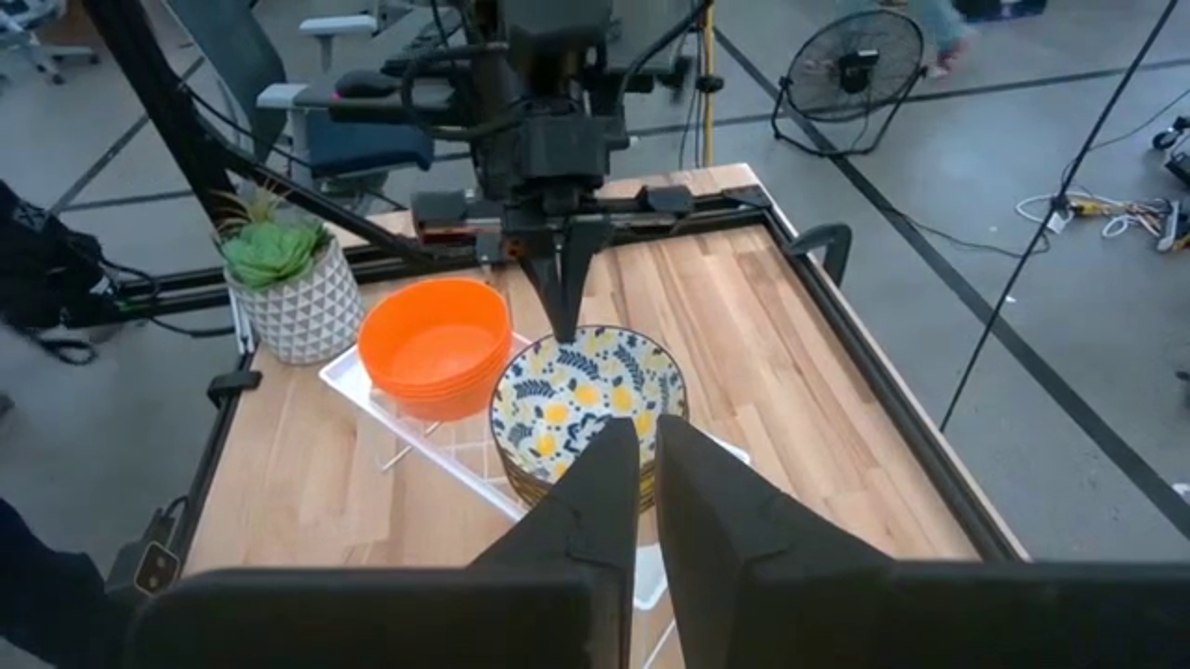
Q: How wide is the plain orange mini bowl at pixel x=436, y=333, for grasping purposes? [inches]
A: 4.5 in
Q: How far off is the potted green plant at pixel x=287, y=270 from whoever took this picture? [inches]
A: 26.5 in
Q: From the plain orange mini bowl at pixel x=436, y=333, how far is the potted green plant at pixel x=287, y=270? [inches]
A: 10.3 in
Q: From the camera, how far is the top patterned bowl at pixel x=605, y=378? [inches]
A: 16.9 in
